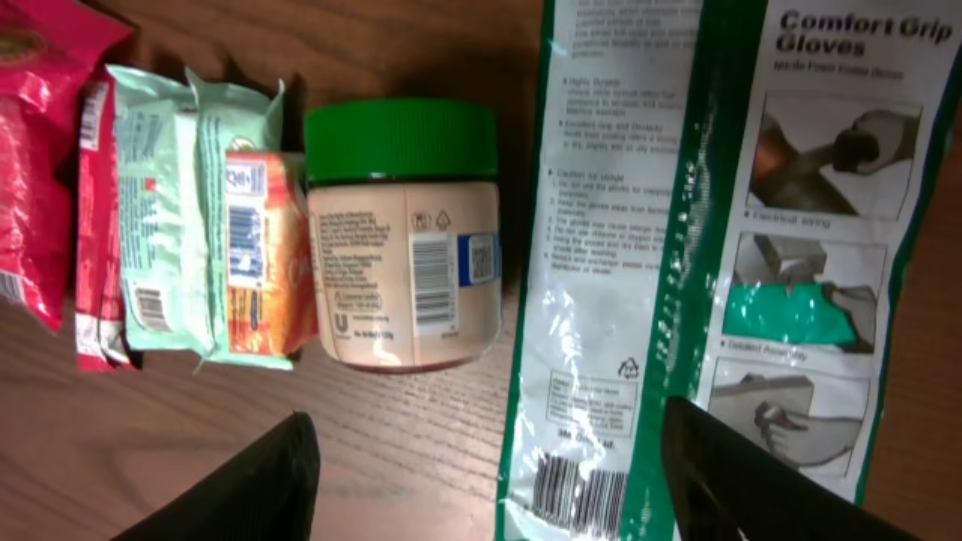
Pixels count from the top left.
Question: If the photo were rotated 180 degrees, which side of the jar seen at x=402, y=152 would the red snack packet seen at x=57, y=36 be on, right or left?
Answer: Right.

Question: If crop_x is updated from the red snack packet seen at x=57, y=36's center x to the jar seen at x=402, y=152's center x, does the crop move toward the left or right?
Answer: Right.

Question: If the photo is revealed on screen with an upward wipe, which of the red snack packet seen at x=57, y=36 or the jar seen at x=402, y=152 shows up first?
Answer: The jar.

